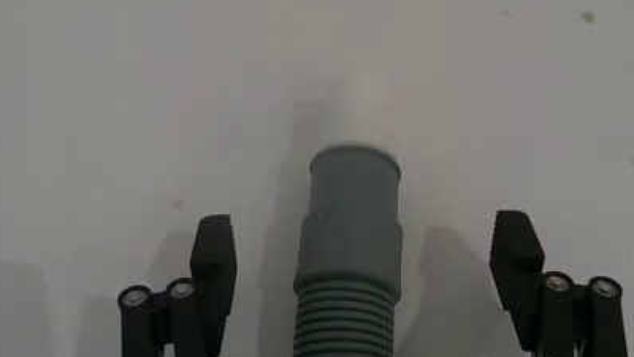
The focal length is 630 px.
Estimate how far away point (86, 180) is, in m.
0.204
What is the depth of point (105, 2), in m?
0.247
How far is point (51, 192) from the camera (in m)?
0.202
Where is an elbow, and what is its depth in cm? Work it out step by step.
Location: (347, 295)
Edges: (298, 257), (400, 261)
Apparent span = sqrt((400 - 298)**2 + (261 - 257)**2) = 102 px
Actual span ~ 2.6 cm
Distance from the camera = focal length * actual span / apparent span = 630 * 2.6 / 102 = 16.1 cm
